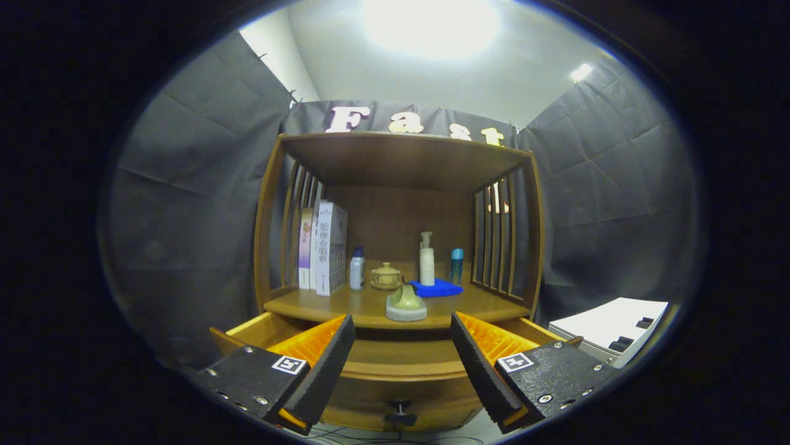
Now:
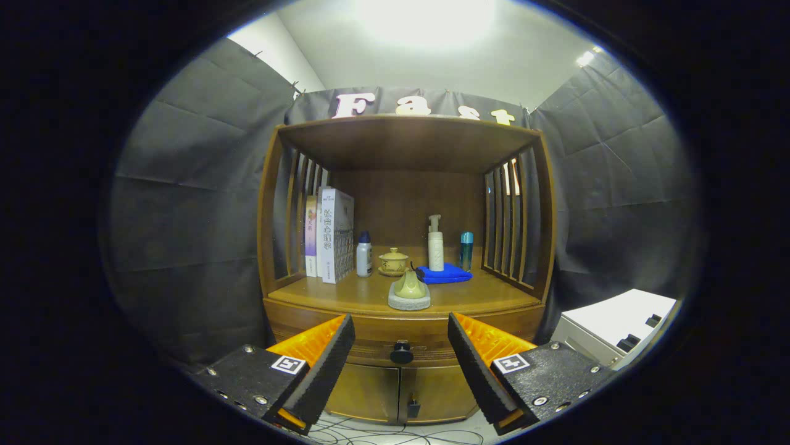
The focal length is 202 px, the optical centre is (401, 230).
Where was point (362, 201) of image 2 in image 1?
[355, 216]
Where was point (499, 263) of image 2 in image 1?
[488, 278]
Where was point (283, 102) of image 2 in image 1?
[280, 110]
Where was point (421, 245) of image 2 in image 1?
[413, 261]
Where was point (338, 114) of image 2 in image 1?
[333, 126]
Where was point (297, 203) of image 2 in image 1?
[293, 215]
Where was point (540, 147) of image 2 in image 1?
[530, 167]
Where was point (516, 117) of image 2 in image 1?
[505, 136]
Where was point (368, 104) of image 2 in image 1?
[362, 118]
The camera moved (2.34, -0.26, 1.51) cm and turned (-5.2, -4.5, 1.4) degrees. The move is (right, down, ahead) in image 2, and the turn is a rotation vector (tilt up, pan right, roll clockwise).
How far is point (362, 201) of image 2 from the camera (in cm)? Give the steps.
In image 1: (355, 216)
Lens distortion: small
With the camera's turn undone = (355, 216) rotated by (5.2, 4.5, -1.4) degrees = (371, 199)
Disparity in x = 371 - 362 = 9 px, too small to triangulate
Depth: about 66.3 cm
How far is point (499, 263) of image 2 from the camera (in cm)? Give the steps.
In image 1: (488, 278)
Lens distortion: too large to triangulate
Depth: about 52.2 cm
